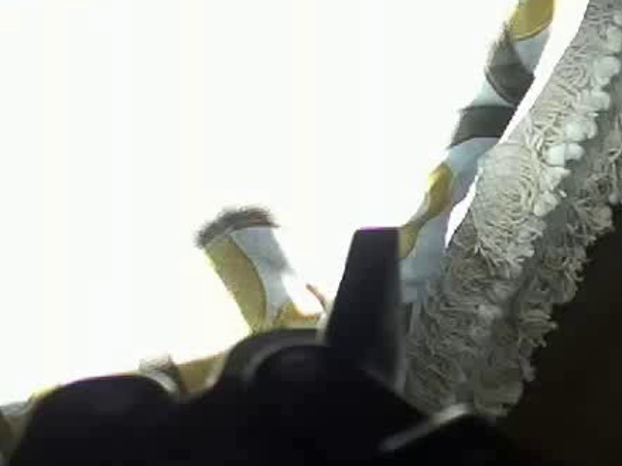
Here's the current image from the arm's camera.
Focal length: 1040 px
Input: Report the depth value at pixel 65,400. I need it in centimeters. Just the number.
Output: 11.4
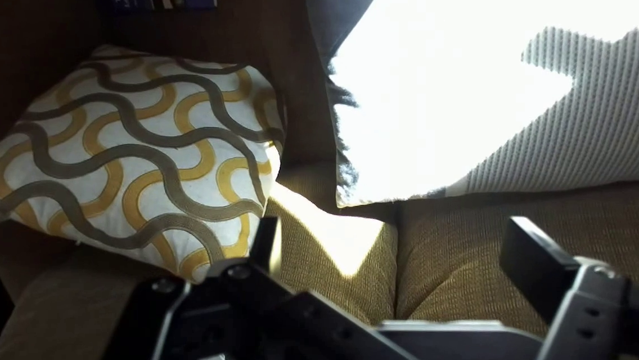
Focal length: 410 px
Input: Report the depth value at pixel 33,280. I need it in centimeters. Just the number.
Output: 75.4
